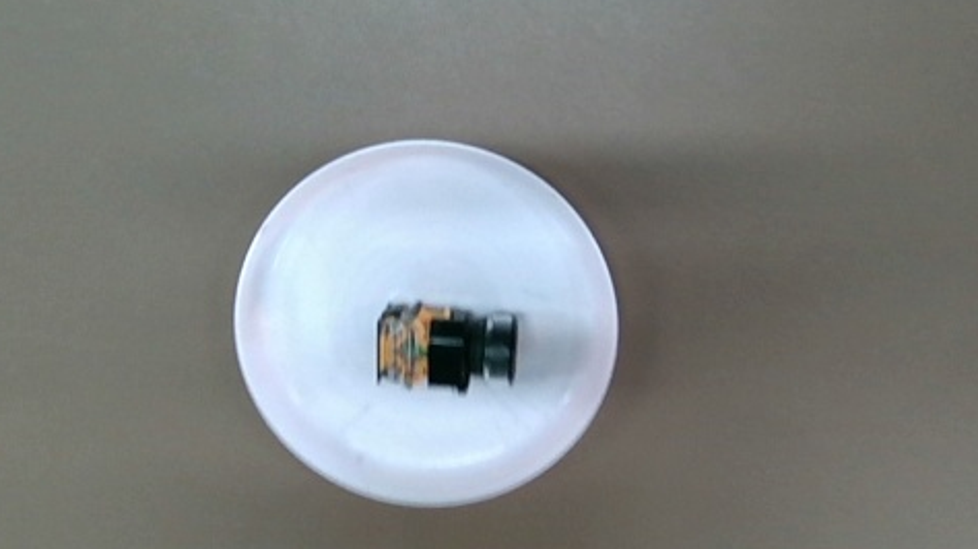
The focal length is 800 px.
### Measure the width of the plate from the image. Measure in centimeters. Round it. Answer in JSON.
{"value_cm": 18}

